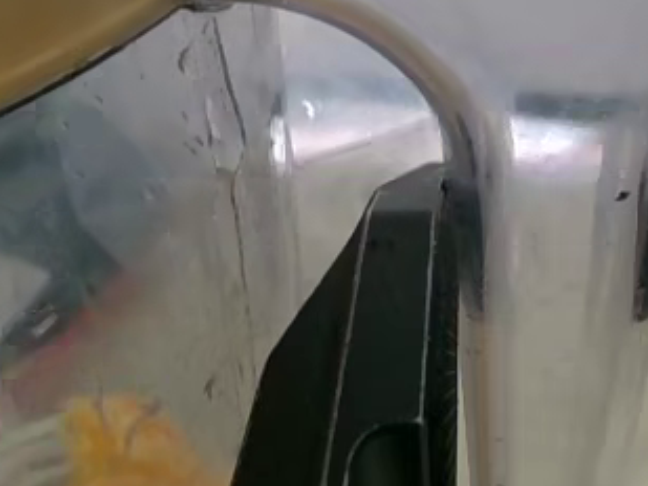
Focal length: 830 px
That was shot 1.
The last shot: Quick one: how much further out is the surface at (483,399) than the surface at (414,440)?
4.1 cm
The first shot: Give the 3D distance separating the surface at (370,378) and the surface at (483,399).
4.4 cm
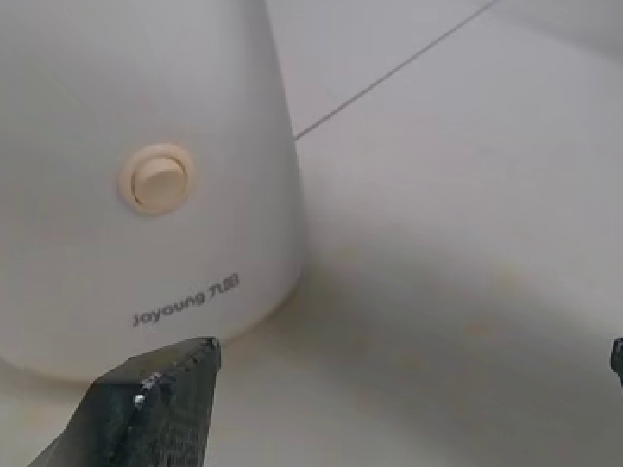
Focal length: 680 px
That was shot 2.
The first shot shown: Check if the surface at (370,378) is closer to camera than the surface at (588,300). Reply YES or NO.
YES
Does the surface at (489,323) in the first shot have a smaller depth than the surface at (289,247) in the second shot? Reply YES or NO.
YES
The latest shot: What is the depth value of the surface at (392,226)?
29.0 cm
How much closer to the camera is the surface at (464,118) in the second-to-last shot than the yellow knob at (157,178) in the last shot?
11.1 cm
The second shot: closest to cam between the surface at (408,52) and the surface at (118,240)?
the surface at (118,240)
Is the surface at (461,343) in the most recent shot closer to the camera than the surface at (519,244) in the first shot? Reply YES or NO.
NO
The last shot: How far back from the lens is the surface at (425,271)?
26.9 cm
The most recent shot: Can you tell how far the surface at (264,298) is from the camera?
24.5 cm
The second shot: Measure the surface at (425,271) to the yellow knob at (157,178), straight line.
11.9 cm
